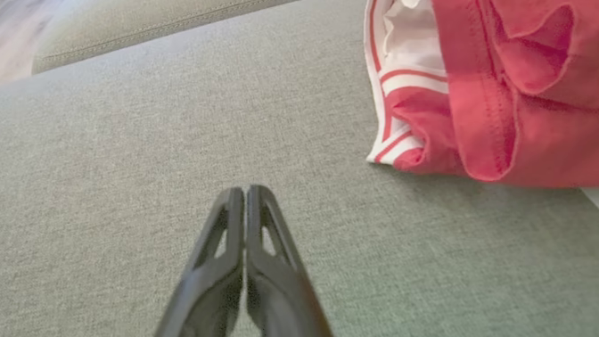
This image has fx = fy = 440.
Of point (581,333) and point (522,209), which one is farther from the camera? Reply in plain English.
Point (522,209) is farther.
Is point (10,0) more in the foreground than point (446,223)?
no
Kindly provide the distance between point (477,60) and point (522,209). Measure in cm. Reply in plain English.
They're about 6.1 cm apart.
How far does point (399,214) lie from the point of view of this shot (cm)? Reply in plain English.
About 18.3 cm.
